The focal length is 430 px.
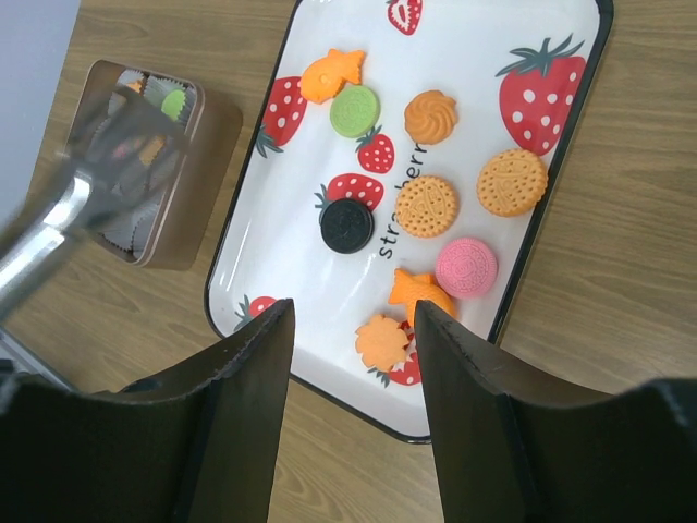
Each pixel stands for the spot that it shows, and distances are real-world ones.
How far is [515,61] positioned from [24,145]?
2.246ft

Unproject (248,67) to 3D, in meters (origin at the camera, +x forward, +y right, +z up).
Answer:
(0.428, -0.106, 0.200)

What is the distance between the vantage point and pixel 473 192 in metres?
0.314

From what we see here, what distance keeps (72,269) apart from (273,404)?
0.542 meters

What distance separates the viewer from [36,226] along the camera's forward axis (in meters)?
0.232

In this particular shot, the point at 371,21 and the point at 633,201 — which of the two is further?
the point at 371,21

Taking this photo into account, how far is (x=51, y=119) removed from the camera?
588 mm

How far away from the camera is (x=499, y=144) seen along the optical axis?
308mm

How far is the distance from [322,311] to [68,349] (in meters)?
0.377

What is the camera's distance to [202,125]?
386 millimetres

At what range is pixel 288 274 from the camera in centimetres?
38.4

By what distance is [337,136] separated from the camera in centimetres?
37.1

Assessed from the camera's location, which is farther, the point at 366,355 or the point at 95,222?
the point at 366,355

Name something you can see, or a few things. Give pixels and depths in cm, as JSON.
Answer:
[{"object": "brown box", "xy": [202, 142], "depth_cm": 39.2}]

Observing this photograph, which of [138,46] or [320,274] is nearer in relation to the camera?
[320,274]

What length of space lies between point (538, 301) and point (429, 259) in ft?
0.269

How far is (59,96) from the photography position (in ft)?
1.917

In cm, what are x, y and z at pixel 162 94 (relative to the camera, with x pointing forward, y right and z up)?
(44.8, -20.2, 18.0)
